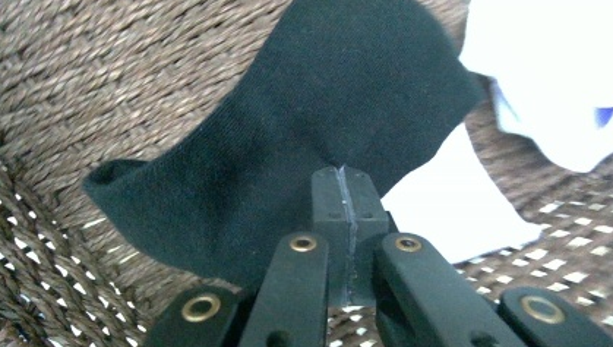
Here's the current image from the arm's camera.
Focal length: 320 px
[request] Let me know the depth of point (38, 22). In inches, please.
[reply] approx. 5.6 in
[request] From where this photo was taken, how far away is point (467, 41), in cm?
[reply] approx. 15.3 cm
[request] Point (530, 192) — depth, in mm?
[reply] approx. 187 mm
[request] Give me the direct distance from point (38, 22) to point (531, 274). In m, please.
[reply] approx. 0.254 m
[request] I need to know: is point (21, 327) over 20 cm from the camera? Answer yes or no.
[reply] no
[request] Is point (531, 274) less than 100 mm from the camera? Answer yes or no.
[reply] no
